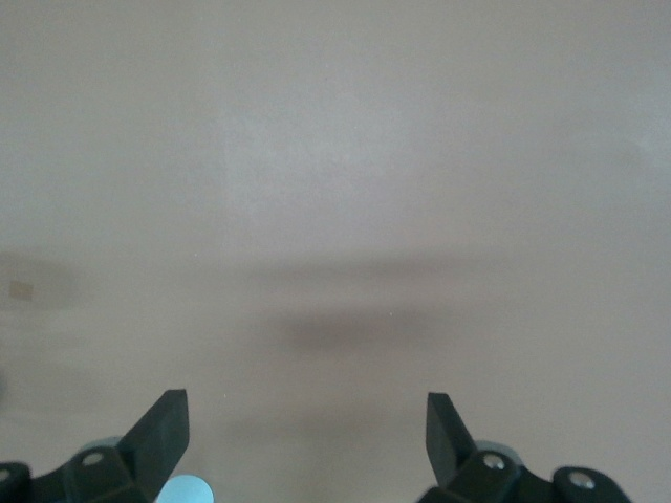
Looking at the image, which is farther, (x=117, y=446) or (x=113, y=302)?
(x=113, y=302)

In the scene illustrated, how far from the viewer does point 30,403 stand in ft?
1.821

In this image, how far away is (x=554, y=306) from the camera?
0.552 meters

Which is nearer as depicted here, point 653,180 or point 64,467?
point 64,467

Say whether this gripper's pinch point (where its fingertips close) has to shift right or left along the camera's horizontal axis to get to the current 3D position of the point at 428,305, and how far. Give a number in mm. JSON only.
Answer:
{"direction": "right", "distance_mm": 132}

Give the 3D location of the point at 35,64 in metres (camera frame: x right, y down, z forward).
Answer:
(-0.373, -0.232, 0.495)

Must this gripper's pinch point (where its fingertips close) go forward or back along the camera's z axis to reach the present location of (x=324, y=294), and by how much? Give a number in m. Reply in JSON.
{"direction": "forward", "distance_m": 0.379}

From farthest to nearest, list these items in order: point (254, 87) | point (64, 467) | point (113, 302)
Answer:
point (113, 302) → point (254, 87) → point (64, 467)

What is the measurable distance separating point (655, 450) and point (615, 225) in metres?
0.338

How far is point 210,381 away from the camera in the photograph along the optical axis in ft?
1.826

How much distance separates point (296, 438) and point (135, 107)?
490 mm

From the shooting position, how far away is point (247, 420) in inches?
22.27

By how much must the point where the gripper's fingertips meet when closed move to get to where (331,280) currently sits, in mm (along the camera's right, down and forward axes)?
(2, -24, 377)

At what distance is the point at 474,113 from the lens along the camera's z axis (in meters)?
0.515

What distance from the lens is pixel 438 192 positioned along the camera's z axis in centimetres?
52.8

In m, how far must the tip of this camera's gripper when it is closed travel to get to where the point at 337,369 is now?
0.407

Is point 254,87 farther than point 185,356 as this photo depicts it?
No

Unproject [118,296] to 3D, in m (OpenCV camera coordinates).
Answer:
(-0.292, 0.057, 0.537)

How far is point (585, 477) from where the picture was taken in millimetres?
95

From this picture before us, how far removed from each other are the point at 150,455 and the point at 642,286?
640 millimetres

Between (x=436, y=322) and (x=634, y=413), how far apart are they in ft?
1.058

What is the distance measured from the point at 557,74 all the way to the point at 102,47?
56.9 cm

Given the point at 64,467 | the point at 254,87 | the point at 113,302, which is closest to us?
the point at 64,467

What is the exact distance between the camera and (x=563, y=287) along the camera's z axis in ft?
1.800

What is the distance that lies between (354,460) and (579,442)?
325mm

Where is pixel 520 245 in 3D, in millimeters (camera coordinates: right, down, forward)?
(243, -10, 539)

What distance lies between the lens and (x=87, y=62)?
49.6 cm
